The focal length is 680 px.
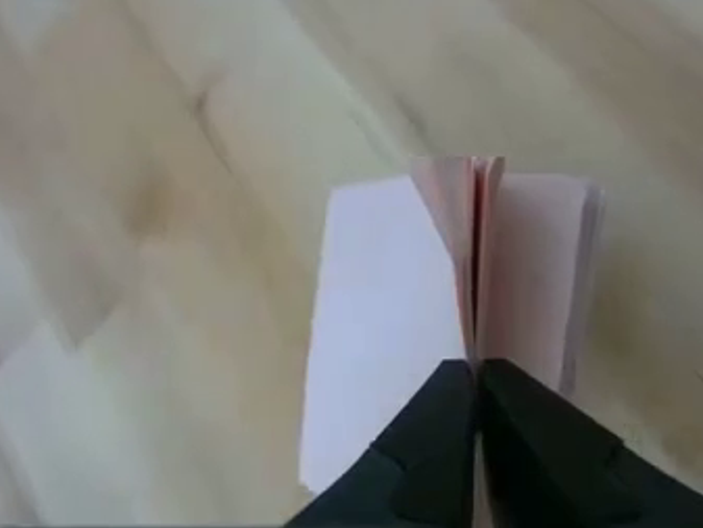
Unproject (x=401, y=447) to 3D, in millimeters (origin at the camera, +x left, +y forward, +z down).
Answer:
(-6, 73, 20)

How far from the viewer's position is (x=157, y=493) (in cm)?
22.6

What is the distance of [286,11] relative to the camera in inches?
8.82

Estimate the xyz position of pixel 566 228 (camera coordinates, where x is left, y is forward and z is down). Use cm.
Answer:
(-3.8, 11.7, -0.6)

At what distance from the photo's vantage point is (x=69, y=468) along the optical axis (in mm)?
244

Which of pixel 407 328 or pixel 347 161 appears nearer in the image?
pixel 407 328

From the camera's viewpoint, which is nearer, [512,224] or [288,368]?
[512,224]

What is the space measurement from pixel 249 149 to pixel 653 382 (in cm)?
14.2

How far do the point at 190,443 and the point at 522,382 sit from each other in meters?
0.155

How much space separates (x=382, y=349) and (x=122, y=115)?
0.543ft

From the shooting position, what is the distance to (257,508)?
207mm

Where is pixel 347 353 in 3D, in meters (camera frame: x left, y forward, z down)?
(0.001, 0.139, 0.018)

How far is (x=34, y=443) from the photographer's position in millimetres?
254

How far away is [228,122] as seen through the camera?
0.754ft

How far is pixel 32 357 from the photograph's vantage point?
0.849ft

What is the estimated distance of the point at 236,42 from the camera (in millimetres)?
232

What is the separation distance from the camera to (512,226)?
12.1 centimetres

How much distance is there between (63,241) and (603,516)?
0.788 feet

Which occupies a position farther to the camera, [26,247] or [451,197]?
[26,247]

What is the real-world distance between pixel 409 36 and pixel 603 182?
0.074 m

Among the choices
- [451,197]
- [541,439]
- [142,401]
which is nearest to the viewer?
[541,439]

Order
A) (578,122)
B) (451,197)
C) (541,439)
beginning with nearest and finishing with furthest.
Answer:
(541,439) < (451,197) < (578,122)

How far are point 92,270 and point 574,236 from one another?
188mm
